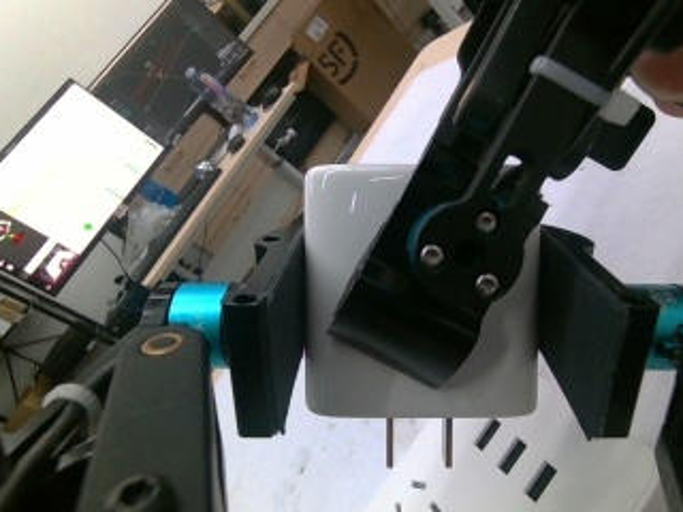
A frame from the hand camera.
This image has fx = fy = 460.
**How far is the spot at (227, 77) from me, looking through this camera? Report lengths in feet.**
5.8 ft

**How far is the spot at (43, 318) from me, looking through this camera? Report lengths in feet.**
9.0 ft

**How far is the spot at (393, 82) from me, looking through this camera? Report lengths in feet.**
8.6 ft

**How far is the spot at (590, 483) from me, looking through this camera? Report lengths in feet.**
0.4 ft

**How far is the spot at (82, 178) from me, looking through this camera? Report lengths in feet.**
5.1 ft

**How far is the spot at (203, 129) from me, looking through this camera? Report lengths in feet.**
7.9 ft

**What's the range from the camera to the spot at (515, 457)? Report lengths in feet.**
0.5 ft

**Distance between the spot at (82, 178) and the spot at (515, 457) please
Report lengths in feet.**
5.6 ft

